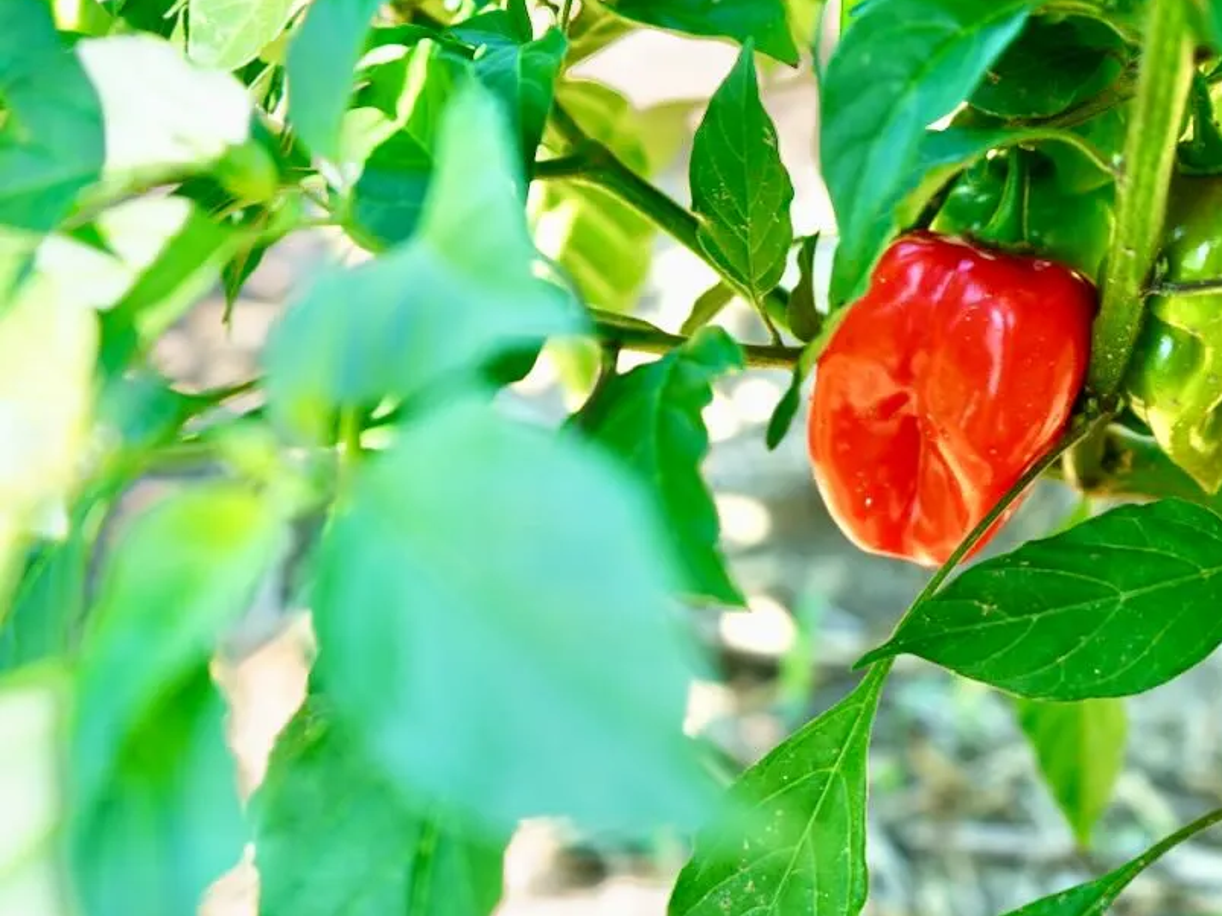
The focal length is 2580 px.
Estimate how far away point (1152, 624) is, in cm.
37.1
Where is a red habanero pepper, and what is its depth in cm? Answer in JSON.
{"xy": [942, 390], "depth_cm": 42.4}
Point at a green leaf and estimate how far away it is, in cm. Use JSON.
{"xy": [510, 630], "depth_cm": 23.7}
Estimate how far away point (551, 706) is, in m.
0.235
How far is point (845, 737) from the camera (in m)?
0.388
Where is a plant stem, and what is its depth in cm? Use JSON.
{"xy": [1143, 181], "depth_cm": 34.5}
